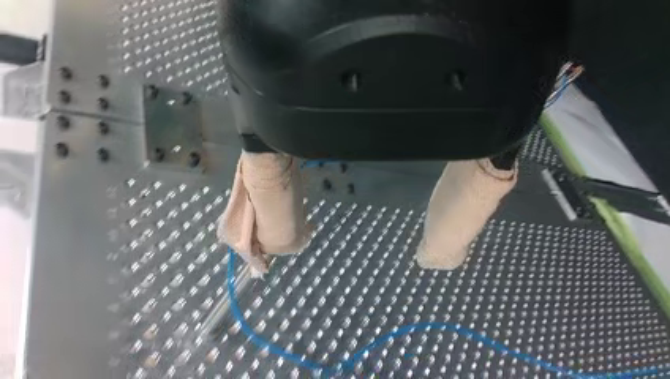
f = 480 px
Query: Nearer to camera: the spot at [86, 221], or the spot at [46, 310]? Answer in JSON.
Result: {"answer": "spot at [46, 310]"}
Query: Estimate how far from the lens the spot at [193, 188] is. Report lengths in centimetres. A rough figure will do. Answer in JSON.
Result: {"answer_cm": 42}
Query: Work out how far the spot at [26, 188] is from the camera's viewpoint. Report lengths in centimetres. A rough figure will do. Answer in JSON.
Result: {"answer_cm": 37}
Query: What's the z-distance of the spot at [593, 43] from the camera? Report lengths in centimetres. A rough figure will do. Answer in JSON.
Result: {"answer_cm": 121}
